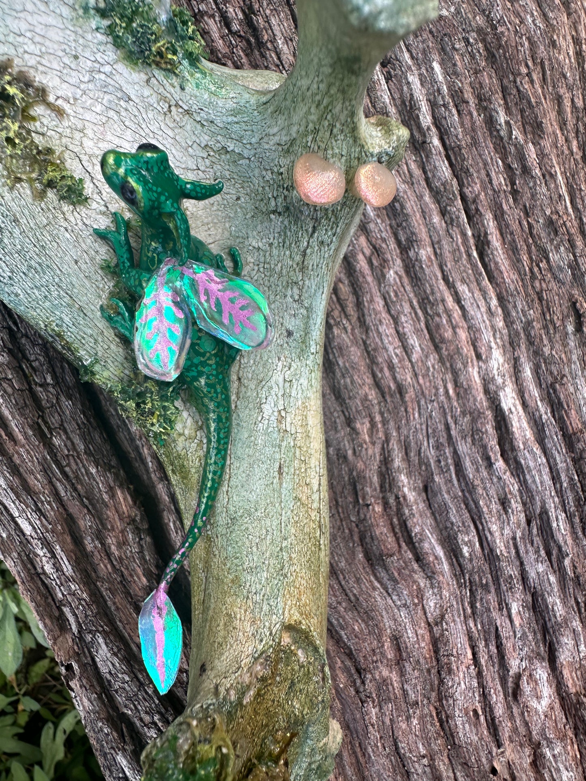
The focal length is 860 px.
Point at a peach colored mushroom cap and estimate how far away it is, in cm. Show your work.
Location: (318, 180)
Edges: (296, 161), (339, 198)
Span in the image = √((339 - 296)² + (198 - 161)²) = 57 px
Actual span ≈ 1.2 cm
Distance = focal length · actual span / span in the image = 860 · 1.2 / 57 = 18.1 cm
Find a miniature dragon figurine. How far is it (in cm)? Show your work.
Location: (180, 343)
Edges: (164, 151), (172, 683)
Span in the image = √((172 - 164)² + (683 - 151)²) = 532 px
Actual span ≈ 11.2 cm
Distance = focal length · actual span / span in the image = 860 · 11.2 / 532 = 18.1 cm
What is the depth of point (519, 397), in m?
0.243
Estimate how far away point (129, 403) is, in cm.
19.4
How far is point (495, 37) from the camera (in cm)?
24.3
